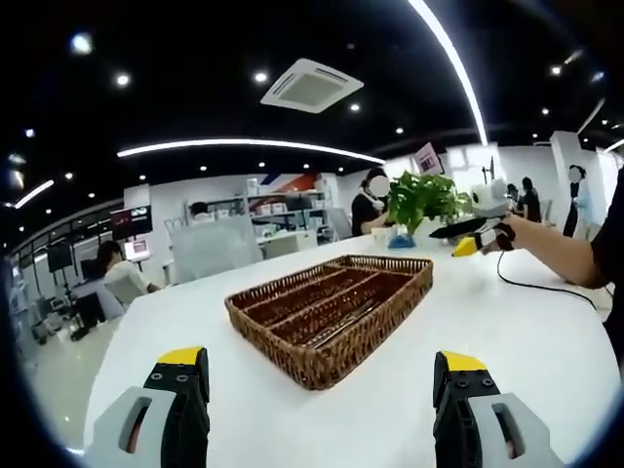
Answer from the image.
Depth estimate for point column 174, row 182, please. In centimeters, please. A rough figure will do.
390
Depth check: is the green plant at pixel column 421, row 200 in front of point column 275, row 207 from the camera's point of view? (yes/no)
Yes
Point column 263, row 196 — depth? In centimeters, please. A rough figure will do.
521
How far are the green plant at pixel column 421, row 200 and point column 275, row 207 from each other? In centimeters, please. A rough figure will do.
490
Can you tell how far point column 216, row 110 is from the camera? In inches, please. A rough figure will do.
85
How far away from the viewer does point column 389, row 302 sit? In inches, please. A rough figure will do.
10
